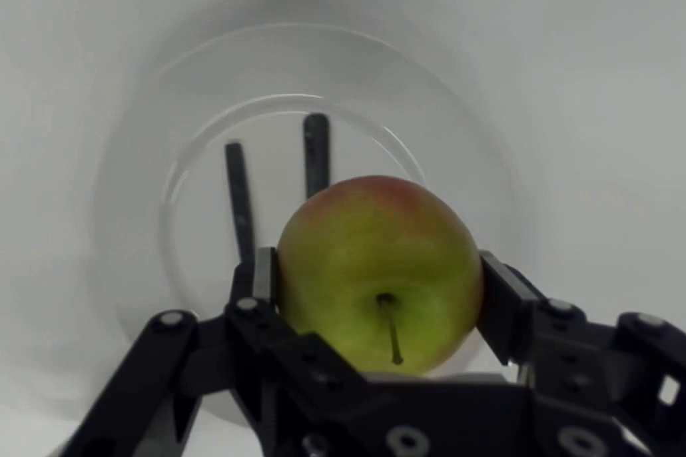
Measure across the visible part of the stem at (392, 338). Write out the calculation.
Physical size ≈ 2.1 cm
Endpoints: (384, 294), (398, 364)
Apparent size = sqrt((398 - 384)^2 + (364 - 294)^2) = 71 px
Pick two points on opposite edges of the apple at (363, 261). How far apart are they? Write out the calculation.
Physical size ≈ 6.7 cm
Endpoints: (292, 216), (471, 330)
Apparent size = sqrt((471 - 292)^2 + (330 - 216)^2) = 212 px
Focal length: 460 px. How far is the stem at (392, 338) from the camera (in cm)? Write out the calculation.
Depth = focal length * physical size / apparent size = 460 * 2.1 / 71 = 13.6 cm
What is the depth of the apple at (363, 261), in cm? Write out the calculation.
Depth = focal length * physical size / apparent size = 460 * 6.7 / 212 = 14.5 cm
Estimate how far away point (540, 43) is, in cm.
26.5
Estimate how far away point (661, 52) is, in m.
0.259
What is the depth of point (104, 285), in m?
0.303
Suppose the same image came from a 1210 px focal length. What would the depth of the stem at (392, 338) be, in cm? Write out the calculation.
Depth = focal length * physical size / apparent size = 1210 * 2.1 / 71 = 35.8 cm
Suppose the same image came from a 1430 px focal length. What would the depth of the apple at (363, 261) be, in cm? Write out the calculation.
Depth = focal length * physical size / apparent size = 1430 * 6.7 / 212 = 45.2 cm
